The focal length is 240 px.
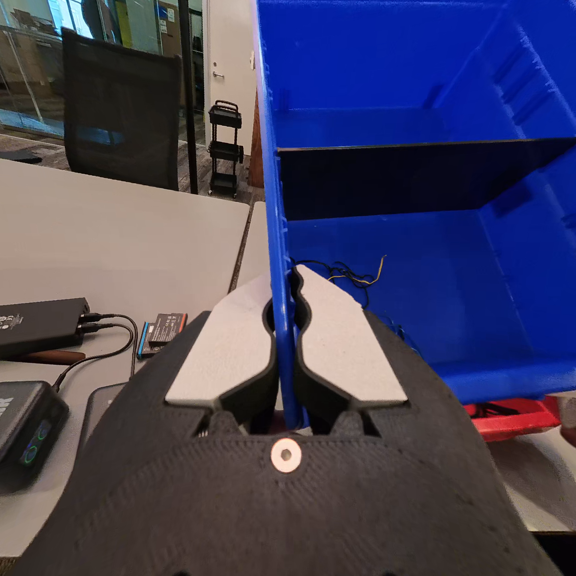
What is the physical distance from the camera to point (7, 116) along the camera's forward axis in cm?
293.1

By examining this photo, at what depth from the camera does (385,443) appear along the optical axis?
5.1cm

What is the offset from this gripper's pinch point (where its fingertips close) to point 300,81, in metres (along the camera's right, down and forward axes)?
(0.011, -0.178, 0.078)

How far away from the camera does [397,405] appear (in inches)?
2.45

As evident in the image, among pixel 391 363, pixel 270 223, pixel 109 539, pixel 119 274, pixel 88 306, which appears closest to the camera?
pixel 109 539

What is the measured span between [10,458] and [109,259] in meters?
0.345

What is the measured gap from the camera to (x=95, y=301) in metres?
0.378

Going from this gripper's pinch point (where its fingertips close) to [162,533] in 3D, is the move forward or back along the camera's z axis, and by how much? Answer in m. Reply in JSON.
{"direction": "back", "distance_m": 0.103}

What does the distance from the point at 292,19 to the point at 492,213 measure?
0.725ft

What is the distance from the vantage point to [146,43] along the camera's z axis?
412.8cm

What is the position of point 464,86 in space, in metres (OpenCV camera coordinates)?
(0.160, -0.183, 0.219)

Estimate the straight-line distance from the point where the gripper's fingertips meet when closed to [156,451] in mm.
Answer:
105

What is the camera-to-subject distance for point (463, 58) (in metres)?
0.213

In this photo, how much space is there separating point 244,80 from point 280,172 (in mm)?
4173

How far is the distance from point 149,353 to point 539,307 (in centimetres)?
40.0

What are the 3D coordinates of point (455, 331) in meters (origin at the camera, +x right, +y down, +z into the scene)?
(0.130, 0.033, 0.187)

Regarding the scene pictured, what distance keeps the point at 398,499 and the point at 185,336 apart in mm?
71

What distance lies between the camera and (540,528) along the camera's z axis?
0.252 m

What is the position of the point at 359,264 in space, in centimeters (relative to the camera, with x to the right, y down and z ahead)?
(5.9, -2.0, 19.9)

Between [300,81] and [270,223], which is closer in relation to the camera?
[270,223]

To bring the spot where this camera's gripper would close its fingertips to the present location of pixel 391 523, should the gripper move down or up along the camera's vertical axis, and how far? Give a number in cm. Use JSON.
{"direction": "down", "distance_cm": 5.0}

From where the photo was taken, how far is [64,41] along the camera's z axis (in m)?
0.808

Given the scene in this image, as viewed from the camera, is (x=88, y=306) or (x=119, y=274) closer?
(x=88, y=306)

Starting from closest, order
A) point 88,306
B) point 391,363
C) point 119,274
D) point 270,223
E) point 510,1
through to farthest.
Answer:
1. point 391,363
2. point 270,223
3. point 510,1
4. point 88,306
5. point 119,274

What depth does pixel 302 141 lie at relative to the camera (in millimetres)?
227

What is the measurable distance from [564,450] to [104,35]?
6.327 metres

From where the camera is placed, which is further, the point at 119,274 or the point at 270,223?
the point at 119,274
